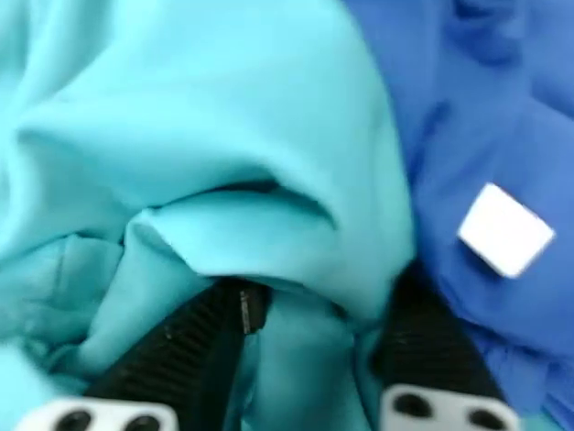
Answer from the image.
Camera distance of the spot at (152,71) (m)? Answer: Approx. 0.108 metres.
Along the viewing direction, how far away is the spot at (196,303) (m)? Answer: Approx. 0.109 metres.
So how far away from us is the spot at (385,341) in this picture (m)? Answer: Approx. 0.093 metres.
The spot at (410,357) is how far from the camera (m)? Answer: Approx. 0.089 metres.
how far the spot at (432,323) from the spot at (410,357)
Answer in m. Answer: Approx. 0.016 metres.
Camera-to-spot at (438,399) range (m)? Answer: Approx. 0.077 metres.
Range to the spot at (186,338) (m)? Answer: Approx. 0.096 metres.
